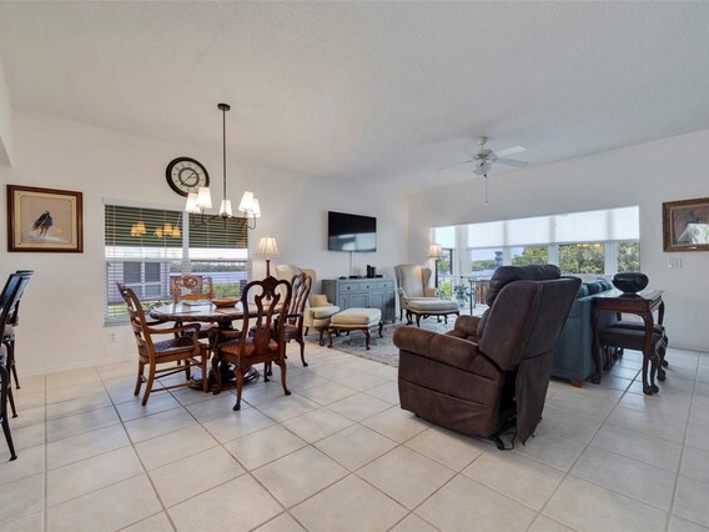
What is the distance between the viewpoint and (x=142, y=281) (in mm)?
4306

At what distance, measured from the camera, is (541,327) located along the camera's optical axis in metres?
2.04

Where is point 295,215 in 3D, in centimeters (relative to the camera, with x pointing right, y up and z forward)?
(-99, 85, 567)

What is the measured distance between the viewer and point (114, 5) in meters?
2.14

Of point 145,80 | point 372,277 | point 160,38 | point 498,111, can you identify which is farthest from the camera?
point 372,277

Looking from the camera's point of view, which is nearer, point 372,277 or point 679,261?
point 679,261

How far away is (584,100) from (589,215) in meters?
2.45

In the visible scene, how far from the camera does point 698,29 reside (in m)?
2.28

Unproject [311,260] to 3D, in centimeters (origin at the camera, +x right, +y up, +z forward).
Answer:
(-75, 10, 591)

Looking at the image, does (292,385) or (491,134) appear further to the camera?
(491,134)

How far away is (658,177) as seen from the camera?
14.3 feet

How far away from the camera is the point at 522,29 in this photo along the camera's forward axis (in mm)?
2296

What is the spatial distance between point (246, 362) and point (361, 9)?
2.66m

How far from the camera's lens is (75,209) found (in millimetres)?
3816

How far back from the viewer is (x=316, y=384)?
10.5 feet

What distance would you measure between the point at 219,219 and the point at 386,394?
3.44 meters

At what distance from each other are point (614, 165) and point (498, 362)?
446 cm

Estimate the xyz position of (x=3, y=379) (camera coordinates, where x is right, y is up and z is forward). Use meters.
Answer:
(-2.11, -0.68, 2.07)

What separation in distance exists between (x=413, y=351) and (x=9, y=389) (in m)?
2.77

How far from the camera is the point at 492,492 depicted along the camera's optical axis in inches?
64.8

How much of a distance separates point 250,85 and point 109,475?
3022mm

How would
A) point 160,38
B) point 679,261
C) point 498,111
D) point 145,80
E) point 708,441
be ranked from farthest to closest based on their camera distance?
point 679,261
point 498,111
point 145,80
point 160,38
point 708,441

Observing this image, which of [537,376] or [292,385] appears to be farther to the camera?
[292,385]
